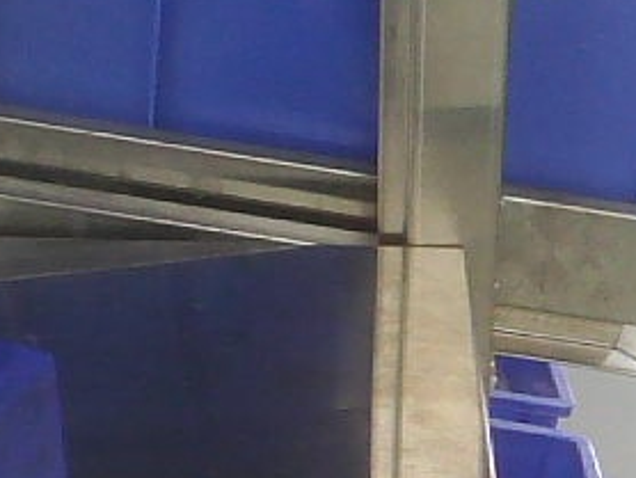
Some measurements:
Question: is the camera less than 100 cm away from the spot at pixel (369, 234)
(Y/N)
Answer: Y.

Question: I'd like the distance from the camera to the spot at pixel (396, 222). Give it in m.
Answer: Looks like 0.584 m.

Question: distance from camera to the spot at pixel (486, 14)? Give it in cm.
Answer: 53.6 cm or so.

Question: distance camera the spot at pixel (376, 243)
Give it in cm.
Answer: I'd say 60.9 cm.

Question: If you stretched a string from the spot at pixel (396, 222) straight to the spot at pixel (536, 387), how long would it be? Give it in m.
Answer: 0.634 m

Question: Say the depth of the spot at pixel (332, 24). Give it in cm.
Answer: It's roughly 61.9 cm from the lens.

